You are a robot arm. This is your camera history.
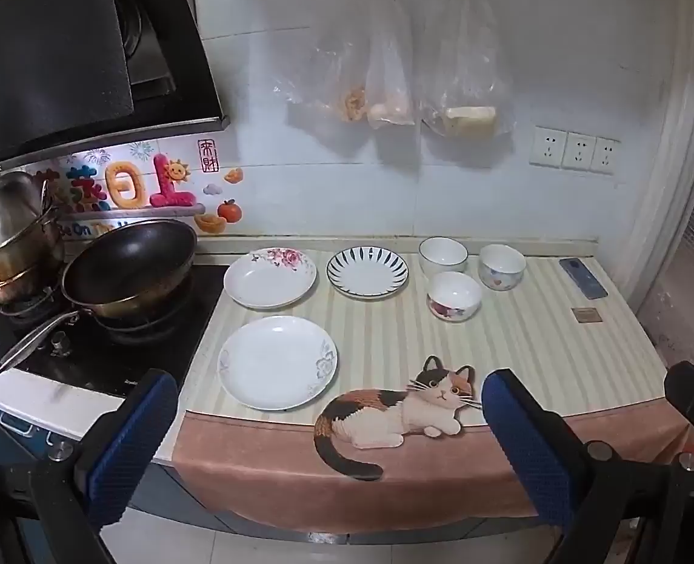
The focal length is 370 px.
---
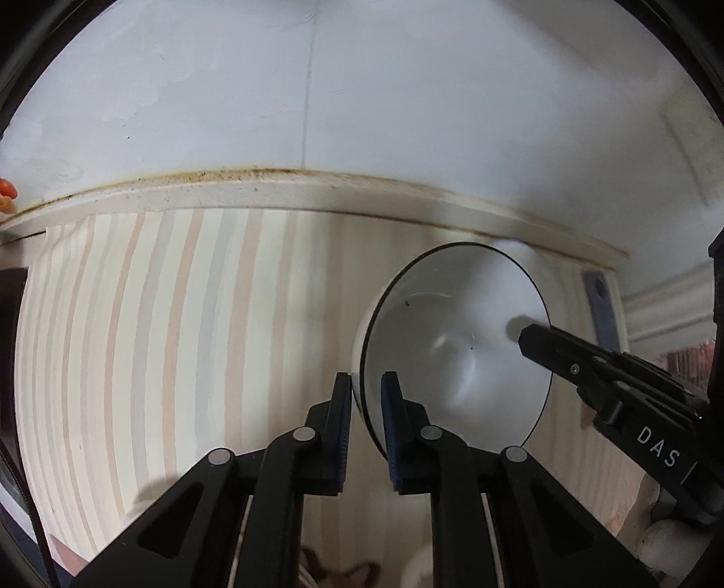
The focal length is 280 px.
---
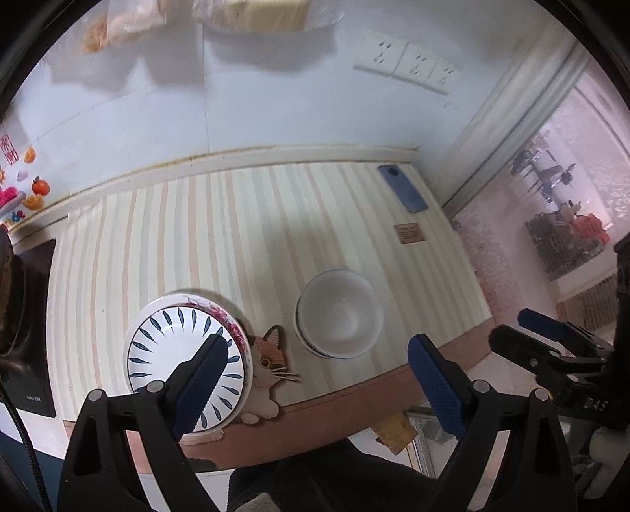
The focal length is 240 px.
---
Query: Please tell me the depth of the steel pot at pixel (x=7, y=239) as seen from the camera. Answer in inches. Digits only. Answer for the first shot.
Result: 20.1
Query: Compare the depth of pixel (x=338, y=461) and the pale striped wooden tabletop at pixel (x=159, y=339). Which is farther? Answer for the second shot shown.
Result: pale striped wooden tabletop at pixel (x=159, y=339)
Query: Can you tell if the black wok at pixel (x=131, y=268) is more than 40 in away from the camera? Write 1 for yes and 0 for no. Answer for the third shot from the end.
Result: 0
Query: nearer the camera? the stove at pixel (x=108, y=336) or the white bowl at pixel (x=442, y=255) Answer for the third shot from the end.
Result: stove
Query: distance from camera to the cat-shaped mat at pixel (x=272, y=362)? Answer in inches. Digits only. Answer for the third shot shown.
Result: 12.8
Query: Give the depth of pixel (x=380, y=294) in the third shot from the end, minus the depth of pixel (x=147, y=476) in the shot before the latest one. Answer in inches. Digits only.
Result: 22.2
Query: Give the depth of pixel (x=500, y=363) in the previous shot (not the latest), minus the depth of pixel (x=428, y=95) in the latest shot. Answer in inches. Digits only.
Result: -8.3
